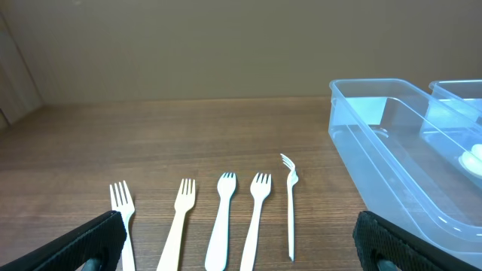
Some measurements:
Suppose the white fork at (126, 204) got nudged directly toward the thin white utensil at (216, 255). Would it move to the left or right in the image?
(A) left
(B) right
B
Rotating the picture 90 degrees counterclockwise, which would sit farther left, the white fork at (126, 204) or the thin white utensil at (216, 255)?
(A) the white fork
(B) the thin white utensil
A
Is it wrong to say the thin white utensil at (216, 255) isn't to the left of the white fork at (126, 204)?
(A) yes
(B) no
B
